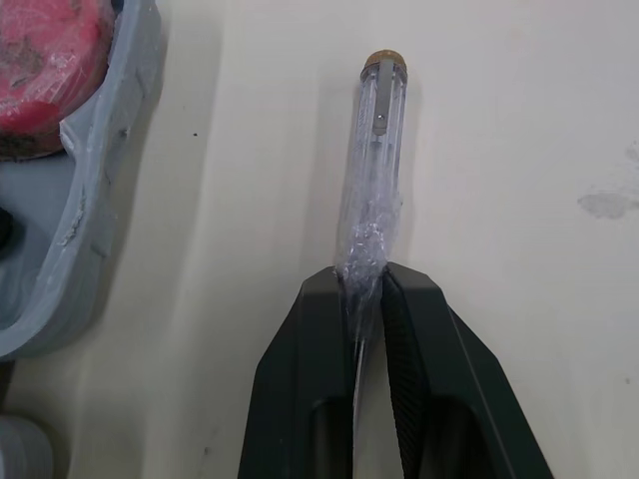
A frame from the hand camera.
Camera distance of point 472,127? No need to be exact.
I'd estimate 11 cm.
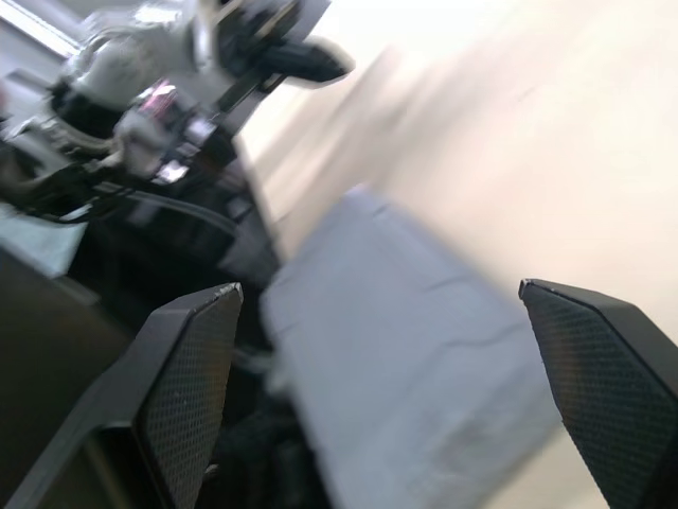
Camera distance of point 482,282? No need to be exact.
I'd estimate 20 cm.
